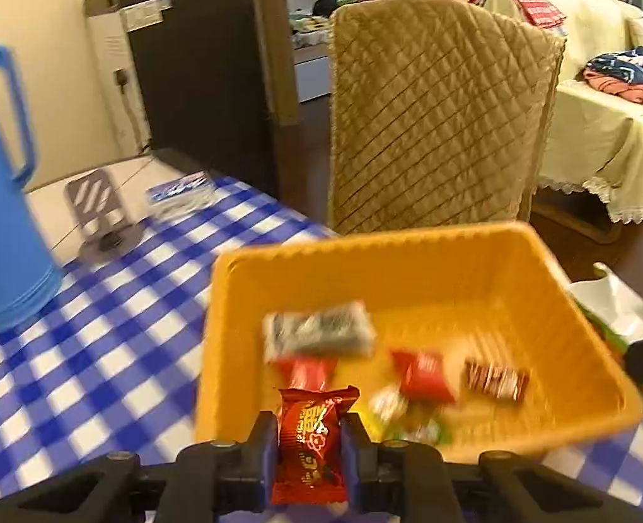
Which is the far one, the checked tabletop at 5,414 or the covered chair at 434,118?
a. the covered chair b. the checked tabletop
Answer:
a
Looking at this photo, what's the depth of the orange basket at 556,292?
a. 213 mm b. 332 mm
Answer:
b
Give an estimate of the distance between the covered chair at 434,118 and the checked tabletop at 5,414.
a. 378 mm b. 3069 mm c. 759 mm d. 1527 mm
Answer:
c
Checking: how far is point 194,122 from my camera right now?
a. 953 mm b. 1895 mm c. 3768 mm
Answer:
a
Is point 118,334 nearer to the camera than point 546,98, or the other way round?
a. point 546,98 b. point 118,334
Answer:
b
What is the distance between the camera and point 544,371?
a. 333 mm b. 560 mm
Answer:
a
